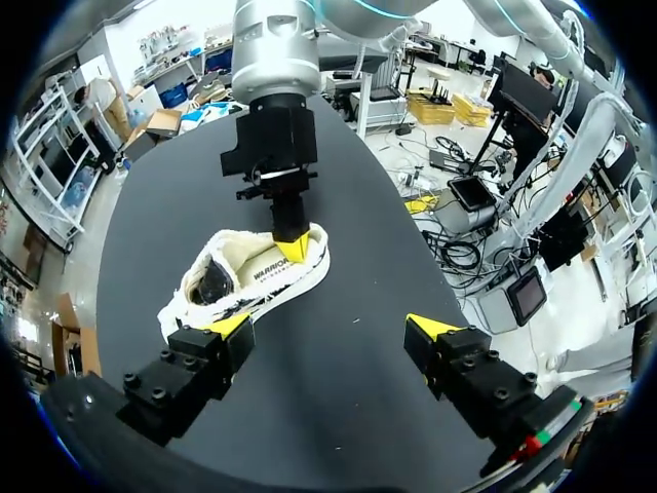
estimated depth of the spot at pixel [209, 85] (inches) ... 33.6
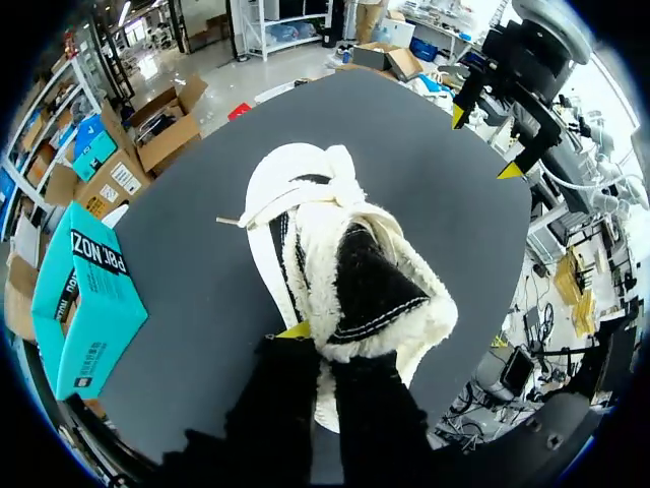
estimated depth of the spot at pixel [152, 322] (inches) ... 9.5
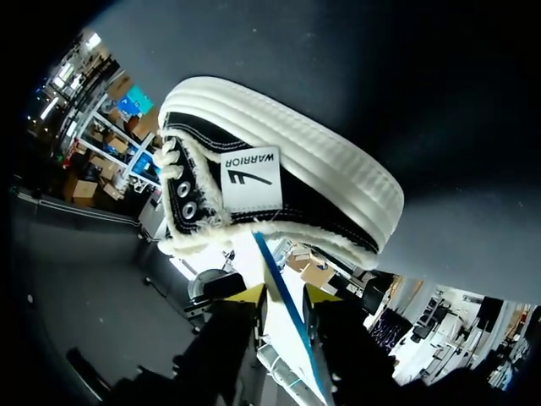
estimated depth of the spot at pixel [322, 117] (inches) ... 3.4
